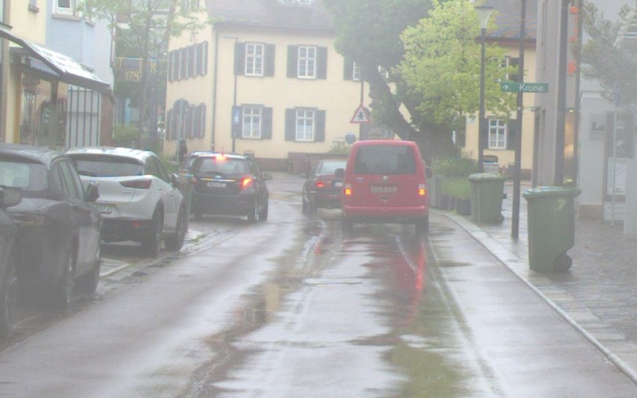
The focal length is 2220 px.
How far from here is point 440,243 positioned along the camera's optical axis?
142ft

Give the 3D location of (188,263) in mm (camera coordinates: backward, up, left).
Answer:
(-29845, -849, 1735)

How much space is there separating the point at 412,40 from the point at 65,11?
66.5ft

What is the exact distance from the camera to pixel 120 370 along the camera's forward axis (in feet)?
49.9

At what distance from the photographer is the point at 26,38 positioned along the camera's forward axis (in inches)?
1822

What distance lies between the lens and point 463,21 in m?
63.2

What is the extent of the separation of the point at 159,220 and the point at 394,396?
1789 cm

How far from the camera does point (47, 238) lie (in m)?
20.8

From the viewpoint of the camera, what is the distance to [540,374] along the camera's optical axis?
1533cm

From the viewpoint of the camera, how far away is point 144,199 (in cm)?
3158

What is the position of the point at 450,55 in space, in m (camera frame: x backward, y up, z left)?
(-62.17, 3.99, -3.69)

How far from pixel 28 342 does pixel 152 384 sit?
3.90m

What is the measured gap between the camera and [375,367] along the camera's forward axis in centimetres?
1573

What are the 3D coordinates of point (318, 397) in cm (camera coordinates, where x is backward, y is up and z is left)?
(-1394, -123, 0)

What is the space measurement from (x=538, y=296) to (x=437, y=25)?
133ft

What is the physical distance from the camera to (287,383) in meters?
15.0
